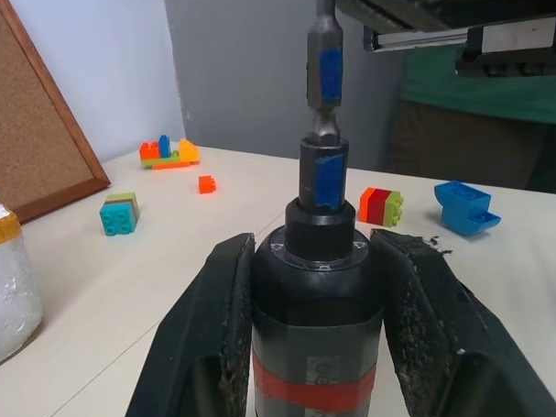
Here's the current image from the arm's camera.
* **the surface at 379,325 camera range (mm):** 86
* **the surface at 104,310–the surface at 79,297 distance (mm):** 36
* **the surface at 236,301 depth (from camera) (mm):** 69
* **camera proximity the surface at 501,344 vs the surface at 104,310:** surface at 501,344
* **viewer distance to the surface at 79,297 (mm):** 315
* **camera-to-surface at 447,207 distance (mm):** 373
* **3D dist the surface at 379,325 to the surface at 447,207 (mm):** 326
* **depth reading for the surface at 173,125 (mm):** 832
